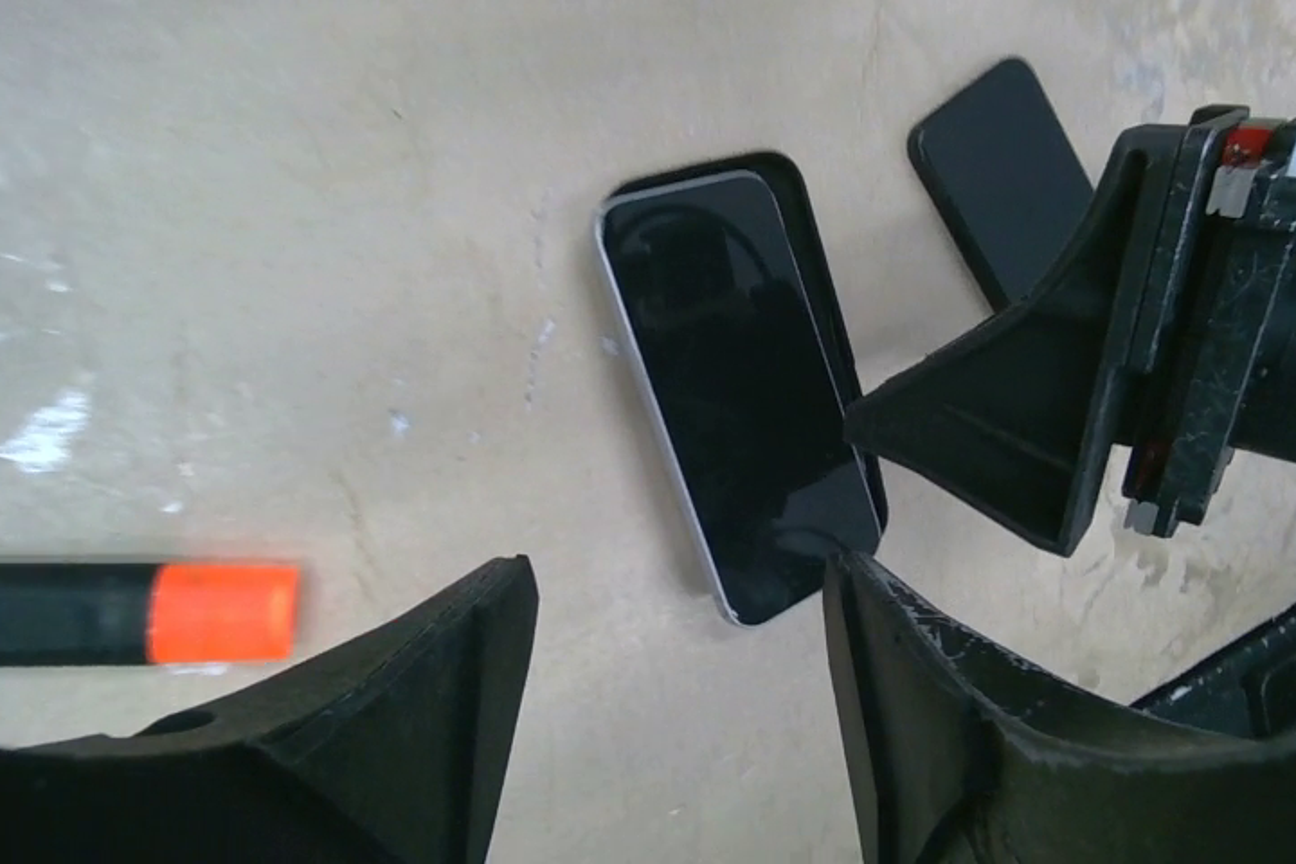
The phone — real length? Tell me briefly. Maybe 15.5 centimeters.
